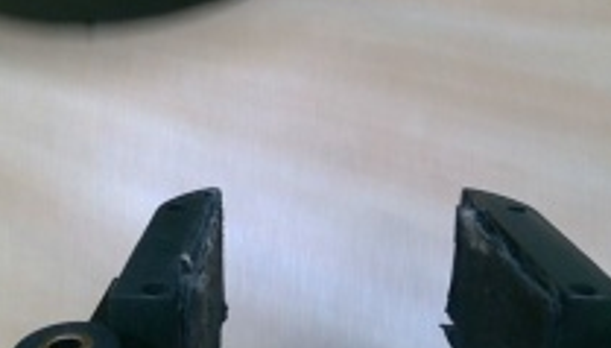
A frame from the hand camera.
1. What's the camera's distance to the surface at x=252, y=1 in centimetres? A rough figure will do.
18 cm
2. So how far away from us is the surface at x=83, y=4 in this picture in centimetres? A rough figure will do.
17 cm
3. Checking: how far is the surface at x=545, y=179 from my camera right now in centimetres? A rough figure will do.
15 cm
4. What's the range from the camera to the surface at x=71, y=334 in centimetres? A rough figure will do.
7 cm
5. depth of the surface at x=302, y=168
Measure in centimetres. A rough figure will do.
15 cm
6. What depth does the camera see the surface at x=16, y=182 at in centimetres? A rough figure will do.
15 cm
7. What distance is the surface at x=285, y=19 from the camera at in centimetres? A rough figure will do.
18 cm
8. what is distance between the surface at x=285, y=19 and the surface at x=71, y=334
Measure in centimetres. A rough figure will do.
13 cm
